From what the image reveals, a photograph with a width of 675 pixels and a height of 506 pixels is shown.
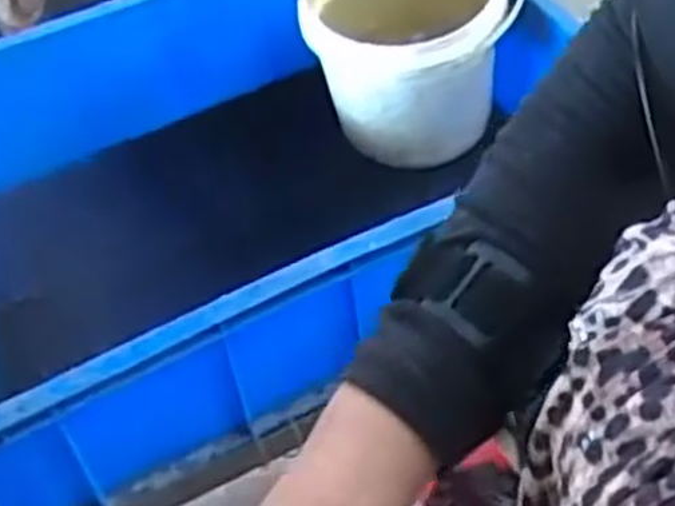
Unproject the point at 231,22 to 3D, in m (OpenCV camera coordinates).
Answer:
(-0.089, -0.196, 0.847)

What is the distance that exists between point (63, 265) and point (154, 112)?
15.5 cm

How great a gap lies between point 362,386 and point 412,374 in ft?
0.057

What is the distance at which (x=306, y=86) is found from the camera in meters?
0.920

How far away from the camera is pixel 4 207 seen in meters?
0.835

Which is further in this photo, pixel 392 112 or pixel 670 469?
pixel 392 112

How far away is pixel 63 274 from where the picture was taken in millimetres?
816

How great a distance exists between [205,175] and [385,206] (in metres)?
0.162

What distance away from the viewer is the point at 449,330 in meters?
0.344

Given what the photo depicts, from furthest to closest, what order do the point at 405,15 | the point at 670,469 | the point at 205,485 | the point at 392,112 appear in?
1. the point at 405,15
2. the point at 392,112
3. the point at 205,485
4. the point at 670,469

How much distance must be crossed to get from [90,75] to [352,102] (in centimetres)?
21.3

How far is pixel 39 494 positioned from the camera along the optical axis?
646mm

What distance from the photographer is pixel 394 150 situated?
0.828 meters

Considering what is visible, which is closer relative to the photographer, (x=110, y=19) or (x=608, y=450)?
(x=608, y=450)

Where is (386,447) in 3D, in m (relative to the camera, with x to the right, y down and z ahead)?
(0.017, 0.063, 0.332)

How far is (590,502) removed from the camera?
0.236 metres

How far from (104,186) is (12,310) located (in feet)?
0.444

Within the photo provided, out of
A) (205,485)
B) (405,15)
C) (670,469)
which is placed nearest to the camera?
(670,469)

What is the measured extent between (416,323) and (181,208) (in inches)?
22.16

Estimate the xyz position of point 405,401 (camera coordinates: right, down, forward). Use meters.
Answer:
(0.023, 0.049, 0.342)

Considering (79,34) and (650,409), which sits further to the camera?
(79,34)

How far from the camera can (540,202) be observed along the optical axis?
35.6 cm

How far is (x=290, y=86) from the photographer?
3.014 feet
